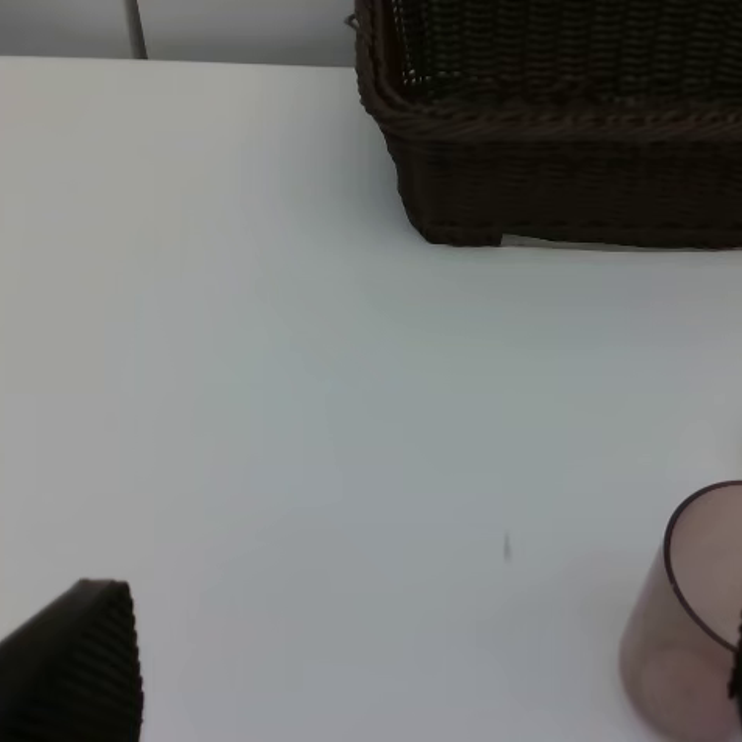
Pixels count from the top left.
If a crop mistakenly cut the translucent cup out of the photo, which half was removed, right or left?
Right.

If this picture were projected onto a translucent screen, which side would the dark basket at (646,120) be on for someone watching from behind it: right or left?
Left.

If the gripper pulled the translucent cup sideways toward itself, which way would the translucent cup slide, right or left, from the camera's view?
Left.

